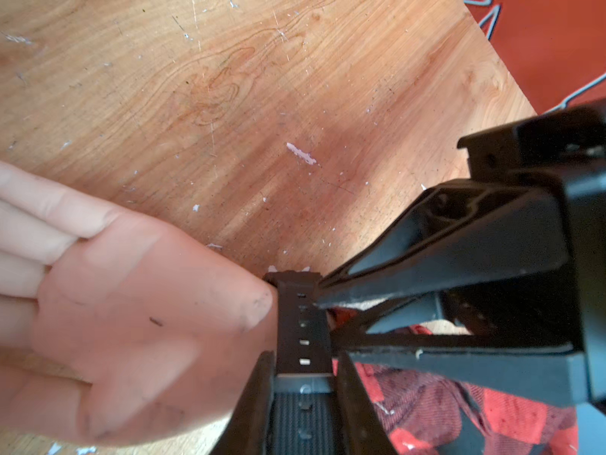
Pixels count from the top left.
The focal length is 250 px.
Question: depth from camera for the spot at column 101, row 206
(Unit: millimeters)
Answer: 126 mm

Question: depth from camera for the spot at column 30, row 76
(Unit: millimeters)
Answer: 142 mm

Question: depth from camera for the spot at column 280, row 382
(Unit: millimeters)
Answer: 84 mm

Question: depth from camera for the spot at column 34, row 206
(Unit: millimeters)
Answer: 117 mm

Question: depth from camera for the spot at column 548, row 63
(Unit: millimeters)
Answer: 410 mm

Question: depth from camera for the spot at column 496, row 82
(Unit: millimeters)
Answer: 360 mm

